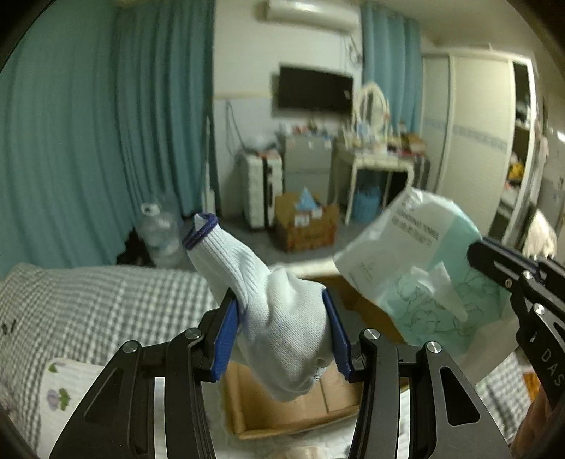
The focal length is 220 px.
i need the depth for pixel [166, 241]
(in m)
1.41 meters
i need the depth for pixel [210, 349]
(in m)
0.07 meters
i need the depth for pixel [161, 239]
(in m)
1.38 meters
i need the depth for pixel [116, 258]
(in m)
1.40 meters
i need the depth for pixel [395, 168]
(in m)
1.79 meters
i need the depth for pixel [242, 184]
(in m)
1.81 meters
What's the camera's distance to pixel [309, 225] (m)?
1.52 meters
